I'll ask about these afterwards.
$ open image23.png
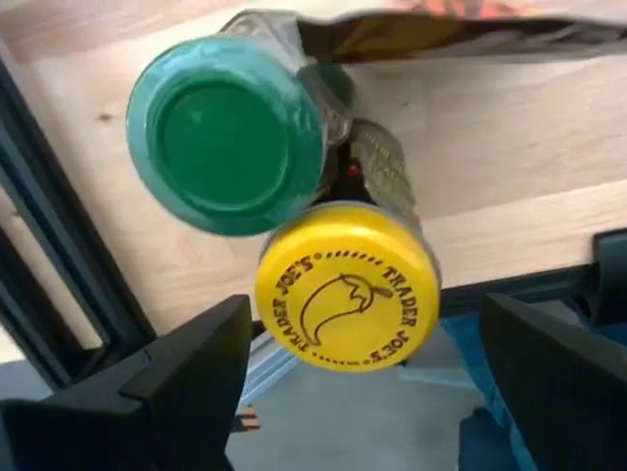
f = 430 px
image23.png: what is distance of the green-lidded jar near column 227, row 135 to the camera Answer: About 93 mm.
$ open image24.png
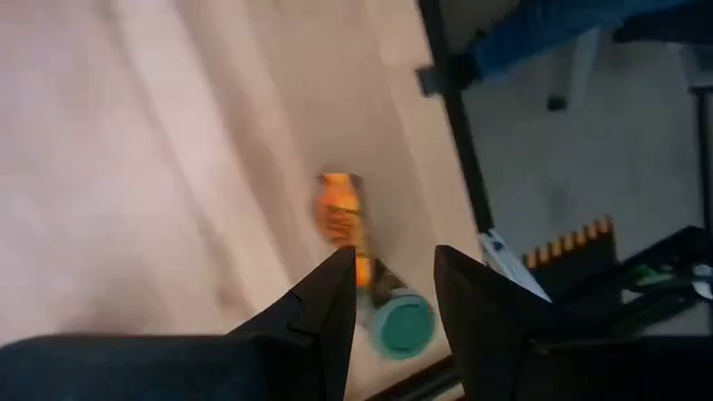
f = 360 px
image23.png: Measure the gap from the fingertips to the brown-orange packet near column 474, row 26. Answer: That's about 132 mm.
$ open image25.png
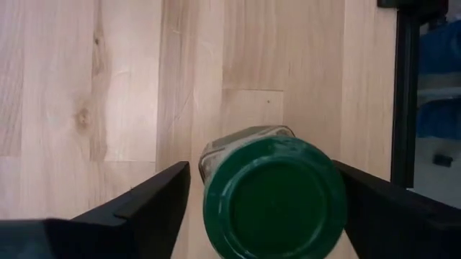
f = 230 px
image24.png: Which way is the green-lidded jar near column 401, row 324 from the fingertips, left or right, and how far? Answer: It's 15 mm to the right.
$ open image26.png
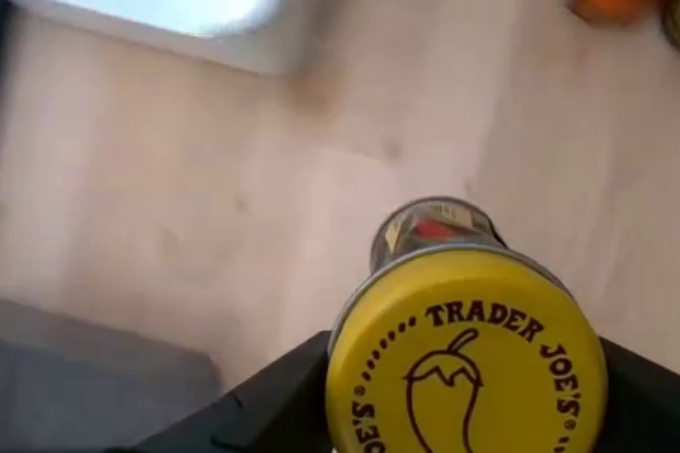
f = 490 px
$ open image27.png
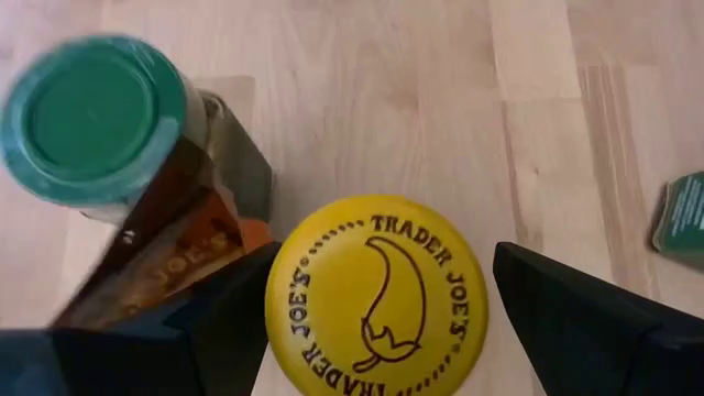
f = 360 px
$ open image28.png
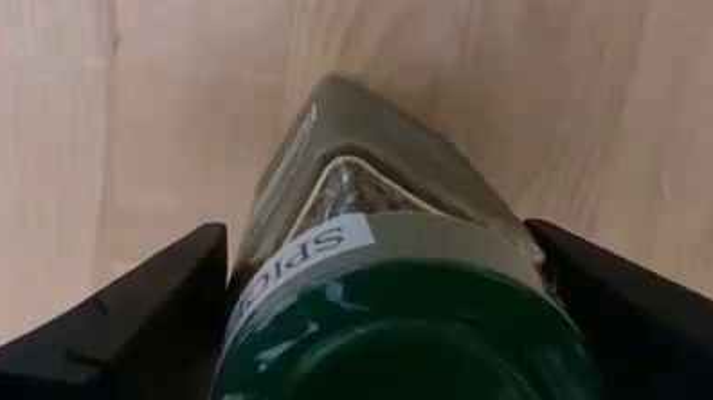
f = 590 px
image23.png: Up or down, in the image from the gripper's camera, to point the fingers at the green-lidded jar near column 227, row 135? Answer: Go up to aim at the green-lidded jar near column 227, row 135.
